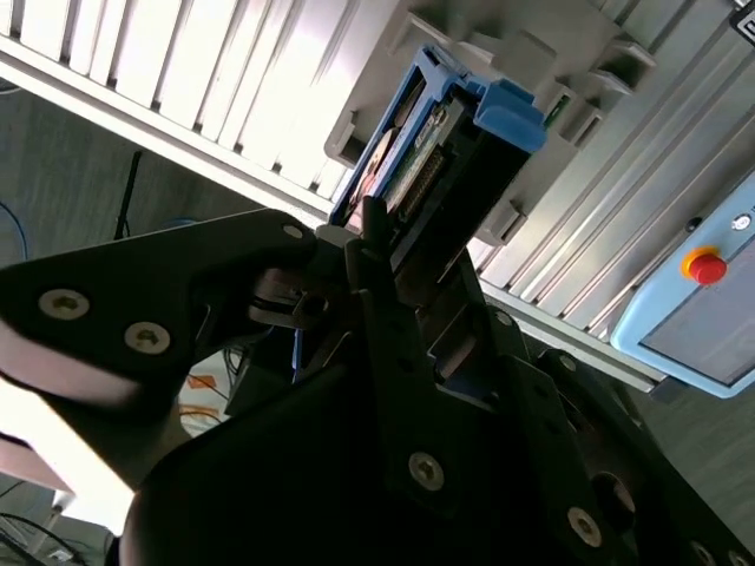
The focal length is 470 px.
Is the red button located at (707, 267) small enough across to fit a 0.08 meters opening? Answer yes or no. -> Yes.
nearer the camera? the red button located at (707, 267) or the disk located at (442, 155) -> disk
